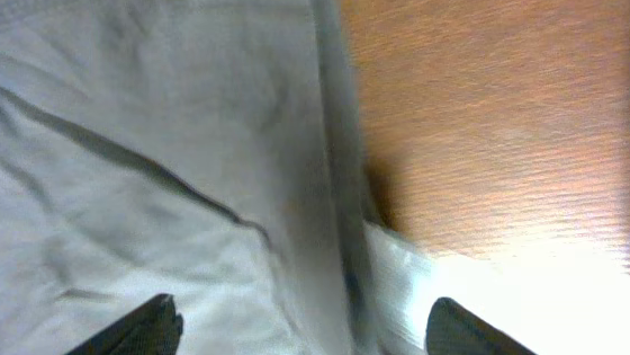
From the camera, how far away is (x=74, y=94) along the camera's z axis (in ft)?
0.575

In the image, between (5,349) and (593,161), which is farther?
(5,349)

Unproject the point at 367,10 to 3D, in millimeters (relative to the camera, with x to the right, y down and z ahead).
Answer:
(21, -67, 148)

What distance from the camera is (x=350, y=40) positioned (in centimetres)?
15.1

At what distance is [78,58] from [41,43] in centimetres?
2.3

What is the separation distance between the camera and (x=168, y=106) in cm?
16.8

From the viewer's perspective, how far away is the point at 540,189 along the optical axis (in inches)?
5.70

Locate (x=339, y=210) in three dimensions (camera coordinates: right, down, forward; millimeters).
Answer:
(10, 14, 160)

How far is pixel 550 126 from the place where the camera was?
5.58 inches

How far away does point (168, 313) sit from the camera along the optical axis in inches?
3.46

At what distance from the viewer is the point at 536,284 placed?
0.489 ft

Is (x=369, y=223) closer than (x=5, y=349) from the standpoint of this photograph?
Yes

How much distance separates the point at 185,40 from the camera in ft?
0.533

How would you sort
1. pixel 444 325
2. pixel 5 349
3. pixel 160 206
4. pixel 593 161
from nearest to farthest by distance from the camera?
1. pixel 444 325
2. pixel 593 161
3. pixel 160 206
4. pixel 5 349

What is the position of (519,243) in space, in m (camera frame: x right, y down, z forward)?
(0.082, 0.027, 0.149)

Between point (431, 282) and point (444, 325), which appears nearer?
point (444, 325)

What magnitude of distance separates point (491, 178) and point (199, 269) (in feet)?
0.447

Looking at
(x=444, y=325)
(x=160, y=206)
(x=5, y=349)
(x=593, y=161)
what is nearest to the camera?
(x=444, y=325)

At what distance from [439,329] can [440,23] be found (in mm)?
113

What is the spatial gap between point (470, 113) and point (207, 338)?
15.9 cm

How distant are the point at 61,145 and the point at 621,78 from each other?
0.246 metres

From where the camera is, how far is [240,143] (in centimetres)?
16.4

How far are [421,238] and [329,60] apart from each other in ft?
0.275
